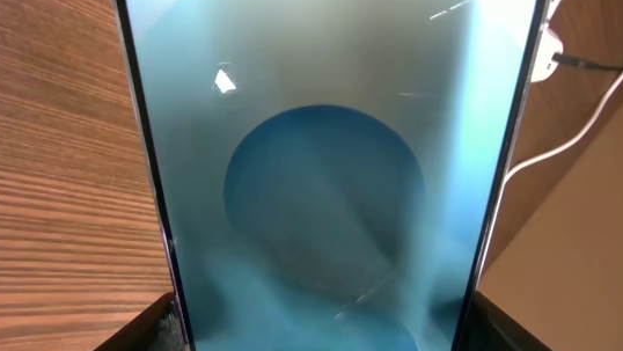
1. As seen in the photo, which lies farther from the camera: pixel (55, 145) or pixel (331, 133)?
pixel (55, 145)
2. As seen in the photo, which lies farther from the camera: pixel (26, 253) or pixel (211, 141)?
pixel (26, 253)
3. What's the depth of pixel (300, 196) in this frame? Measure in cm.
7.8 centimetres
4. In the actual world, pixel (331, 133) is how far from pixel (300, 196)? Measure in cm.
1.5 centimetres
